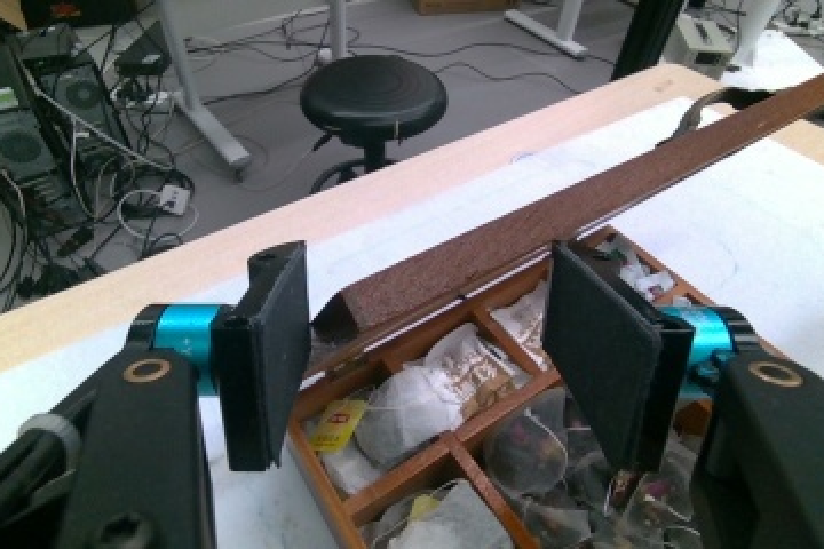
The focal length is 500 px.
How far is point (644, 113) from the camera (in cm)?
55.4
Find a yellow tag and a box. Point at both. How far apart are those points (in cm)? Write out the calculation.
Yellow tag: pixel (333, 433), depth ≈ 25.3 cm
Box: pixel (449, 458), depth ≈ 24.0 cm
Offset across the image ≈ 5.8 cm
Depth offset = 25.3 - 24.0 = 1.3 cm
Straight-line distance = sqrt(offset across the image^2 + depth offset^2) = sqrt(5.8^2 + 1.3^2) = 5.9 cm
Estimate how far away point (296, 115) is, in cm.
178.6
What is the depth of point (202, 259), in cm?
40.7
